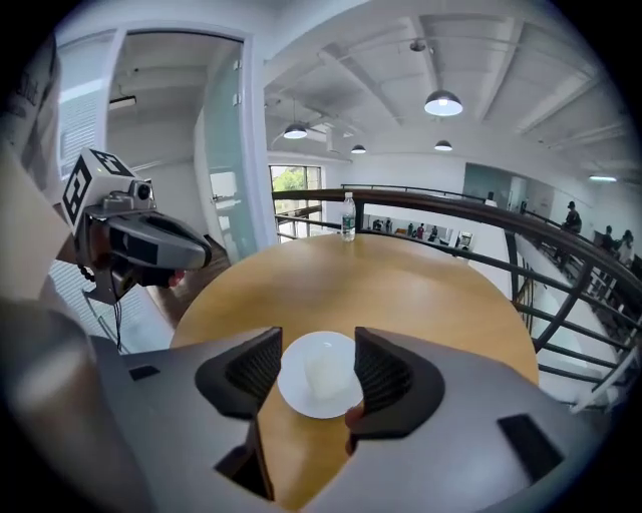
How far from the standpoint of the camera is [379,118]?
4.087m

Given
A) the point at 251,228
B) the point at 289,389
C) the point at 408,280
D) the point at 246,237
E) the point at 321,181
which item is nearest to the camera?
the point at 289,389

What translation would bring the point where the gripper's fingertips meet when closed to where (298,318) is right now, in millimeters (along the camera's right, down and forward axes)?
(-42, 100, 225)

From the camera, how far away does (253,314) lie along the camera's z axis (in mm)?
342

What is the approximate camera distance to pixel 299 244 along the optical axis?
72.3 centimetres

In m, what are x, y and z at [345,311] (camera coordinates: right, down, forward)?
(0.062, 0.141, 0.345)

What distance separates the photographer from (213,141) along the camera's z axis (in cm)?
108.2

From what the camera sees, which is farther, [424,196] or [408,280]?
[424,196]

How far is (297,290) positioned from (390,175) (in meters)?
6.477

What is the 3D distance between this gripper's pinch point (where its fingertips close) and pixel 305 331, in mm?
225

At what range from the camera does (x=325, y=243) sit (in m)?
0.716

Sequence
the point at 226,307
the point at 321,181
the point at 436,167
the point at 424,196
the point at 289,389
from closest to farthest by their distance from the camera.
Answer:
the point at 289,389, the point at 226,307, the point at 424,196, the point at 436,167, the point at 321,181

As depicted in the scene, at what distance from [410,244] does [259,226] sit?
3.548ft

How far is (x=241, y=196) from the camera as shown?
113.2 centimetres

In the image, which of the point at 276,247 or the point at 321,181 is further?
the point at 321,181

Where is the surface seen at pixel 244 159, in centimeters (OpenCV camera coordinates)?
(-55.4, -68.0, 94.4)

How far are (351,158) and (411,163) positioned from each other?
2516 millimetres

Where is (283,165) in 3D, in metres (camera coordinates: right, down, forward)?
(-1.290, -3.073, 4.878)

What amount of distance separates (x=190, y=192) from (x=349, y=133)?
191.02 inches

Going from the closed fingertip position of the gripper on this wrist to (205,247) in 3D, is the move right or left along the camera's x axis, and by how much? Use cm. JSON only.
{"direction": "left", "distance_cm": 10.4}

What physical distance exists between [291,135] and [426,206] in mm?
3568

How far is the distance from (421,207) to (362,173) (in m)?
6.314

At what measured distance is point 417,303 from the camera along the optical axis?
1.126 ft

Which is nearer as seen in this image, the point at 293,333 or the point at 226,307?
the point at 293,333

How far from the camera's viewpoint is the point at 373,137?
4849 mm

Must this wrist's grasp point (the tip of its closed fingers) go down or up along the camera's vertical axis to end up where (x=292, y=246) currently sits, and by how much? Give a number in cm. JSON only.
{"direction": "up", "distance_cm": 7.7}

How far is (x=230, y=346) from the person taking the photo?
6.6 centimetres
